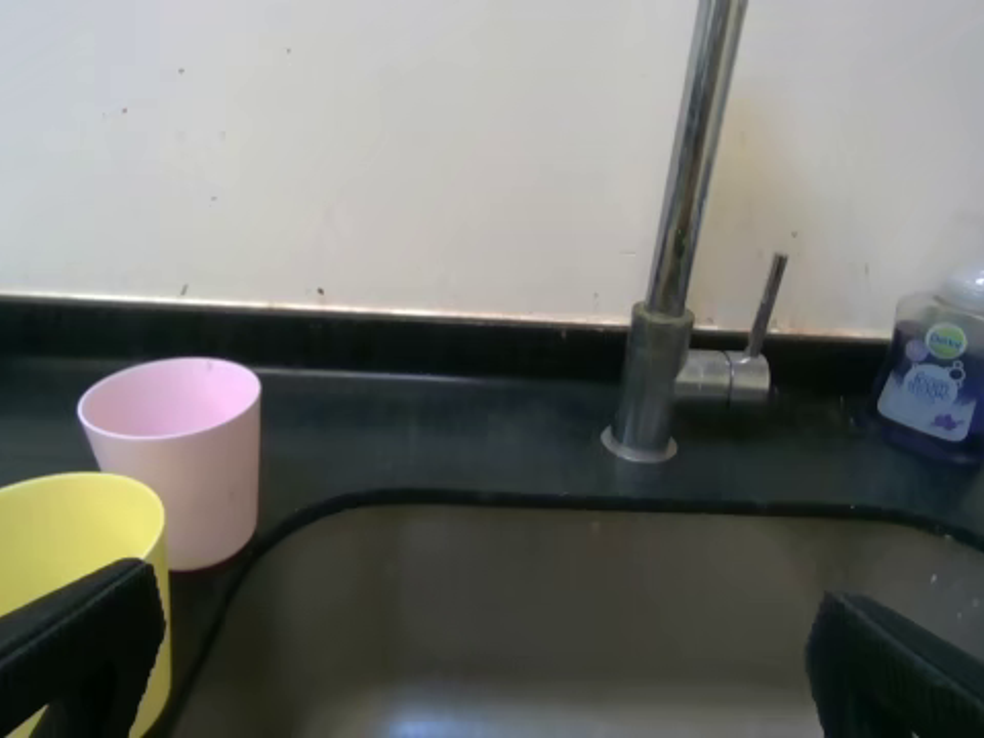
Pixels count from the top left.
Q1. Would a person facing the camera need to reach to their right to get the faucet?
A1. no

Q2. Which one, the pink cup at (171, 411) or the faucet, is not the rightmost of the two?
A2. the pink cup

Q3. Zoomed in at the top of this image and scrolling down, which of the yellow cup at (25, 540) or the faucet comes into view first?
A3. the faucet

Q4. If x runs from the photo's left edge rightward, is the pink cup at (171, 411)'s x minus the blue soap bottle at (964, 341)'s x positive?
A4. no

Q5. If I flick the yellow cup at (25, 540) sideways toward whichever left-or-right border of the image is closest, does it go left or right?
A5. left

